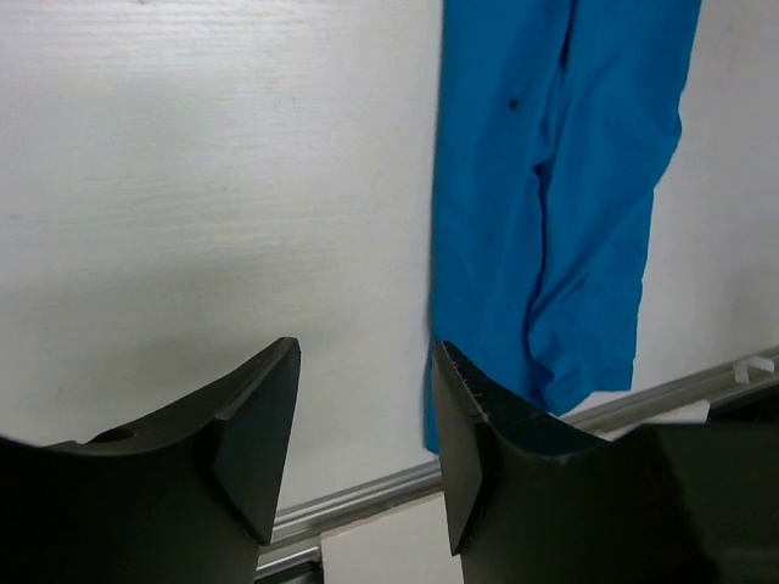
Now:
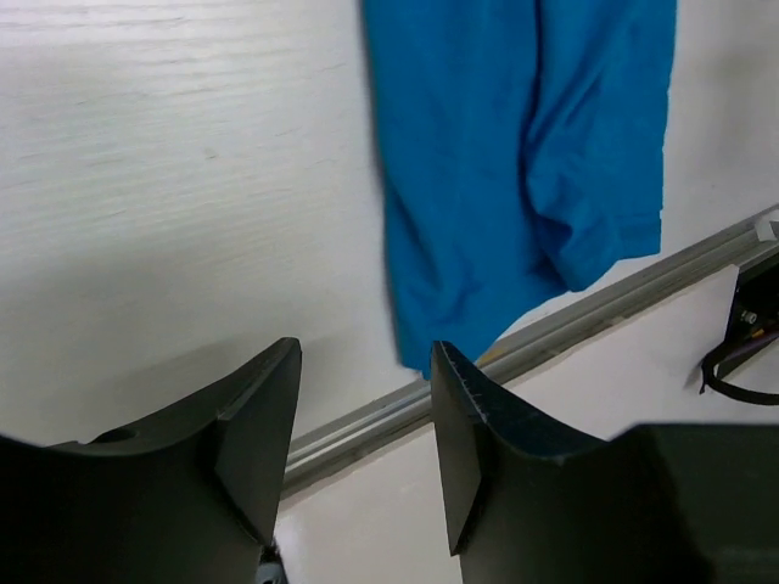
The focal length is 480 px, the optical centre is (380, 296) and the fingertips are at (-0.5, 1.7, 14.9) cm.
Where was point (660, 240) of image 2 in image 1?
[631, 380]
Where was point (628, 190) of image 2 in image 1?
[607, 344]
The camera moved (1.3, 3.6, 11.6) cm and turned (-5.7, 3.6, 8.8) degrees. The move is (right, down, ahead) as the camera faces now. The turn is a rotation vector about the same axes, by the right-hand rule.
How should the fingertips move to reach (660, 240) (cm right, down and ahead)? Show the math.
In image 1: (631, 380)
Lens distortion: small
With the camera's turn undone = (631, 380) rotated by (5.7, -3.6, -8.8) degrees = (598, 294)
Shift in x = 598 - 660 = -62 px
Pixels from centre = 598 - 380 = 218 px
Depth = (focal length * move right - pixels from centre * move ahead) / shift = (480 * 1.3 - 218 * 11.6) / (-62) = (624 - 2528.8) / (-62) = -1904.8 / (-62) = 30.7 cm
Right of the camera: about 18.1 cm
Down from the camera: about -3.7 cm
Offset = (right, down, depth) - fingertips = (18.1, -3.7, 30.7) - (-0.5, 1.7, 14.9) = (18.6, -5.4, 15.8) cm
Between the fingers? no
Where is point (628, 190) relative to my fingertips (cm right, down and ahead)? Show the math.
In image 1: (607, 344)
Lens distortion: small
With the camera's turn undone = (607, 344) rotated by (5.7, -3.6, -8.8) degrees = (572, 264)
Shift in y = 264 - 190 = 74 px
Pixels from centre = 264 - 296 = -32 px
Depth = (focal length * move down - pixels from centre * move ahead) / shift = (480 * 3.6 - (-32) * 11.6) / 74 = (1728 - (-371.2)) / 74 = 2099.2 / 74 = 28.4 cm
Right of the camera: about 14.9 cm
Down from the camera: about -6.4 cm
Offset = (right, down, depth) - fingertips = (14.9, -6.4, 28.4) - (-0.5, 1.7, 14.9) = (15.4, -8.1, 13.5) cm
Between the fingers? no
